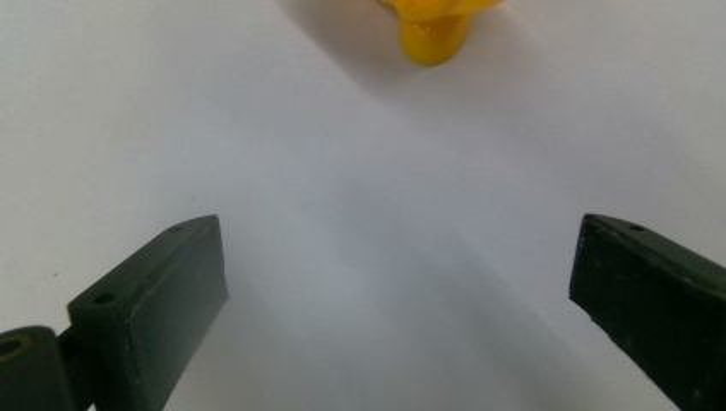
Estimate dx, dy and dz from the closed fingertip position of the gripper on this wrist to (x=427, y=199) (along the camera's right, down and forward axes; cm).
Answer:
(1.8, -0.9, 3.9)

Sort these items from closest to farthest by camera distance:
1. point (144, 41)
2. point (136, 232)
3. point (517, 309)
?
point (517, 309), point (136, 232), point (144, 41)

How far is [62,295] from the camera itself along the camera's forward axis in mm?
152

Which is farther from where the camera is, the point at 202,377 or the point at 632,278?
the point at 202,377

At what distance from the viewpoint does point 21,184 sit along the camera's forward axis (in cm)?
16.9

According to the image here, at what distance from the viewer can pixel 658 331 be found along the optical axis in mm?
68

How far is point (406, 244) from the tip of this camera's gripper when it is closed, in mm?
37

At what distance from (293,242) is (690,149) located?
0.164 metres

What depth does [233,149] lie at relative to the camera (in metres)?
0.165

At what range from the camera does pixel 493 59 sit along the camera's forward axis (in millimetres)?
167

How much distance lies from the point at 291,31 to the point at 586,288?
16.5cm

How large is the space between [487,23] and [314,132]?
3.78 inches

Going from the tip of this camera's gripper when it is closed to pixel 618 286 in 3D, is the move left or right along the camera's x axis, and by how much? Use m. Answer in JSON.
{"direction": "right", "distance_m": 0.044}

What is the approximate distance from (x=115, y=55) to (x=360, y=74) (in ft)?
0.409

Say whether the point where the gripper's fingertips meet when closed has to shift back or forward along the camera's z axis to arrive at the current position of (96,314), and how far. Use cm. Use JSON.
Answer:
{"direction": "back", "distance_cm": 5.5}

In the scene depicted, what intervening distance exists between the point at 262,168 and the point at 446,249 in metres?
0.084

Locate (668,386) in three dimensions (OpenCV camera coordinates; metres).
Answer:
(0.056, 0.033, 0.067)

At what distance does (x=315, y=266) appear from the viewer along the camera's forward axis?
148 mm

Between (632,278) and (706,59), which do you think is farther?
(706,59)

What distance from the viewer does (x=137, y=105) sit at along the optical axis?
0.176 m

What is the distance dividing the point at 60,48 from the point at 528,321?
25.3cm

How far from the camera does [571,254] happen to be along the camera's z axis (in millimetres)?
141

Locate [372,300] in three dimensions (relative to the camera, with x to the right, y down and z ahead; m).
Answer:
(0.004, 0.036, 0.142)

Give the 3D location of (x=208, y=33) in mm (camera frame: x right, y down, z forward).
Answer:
(-77, -86, 185)

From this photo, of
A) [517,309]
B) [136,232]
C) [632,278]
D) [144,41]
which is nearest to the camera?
[632,278]

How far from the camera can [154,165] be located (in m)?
0.166
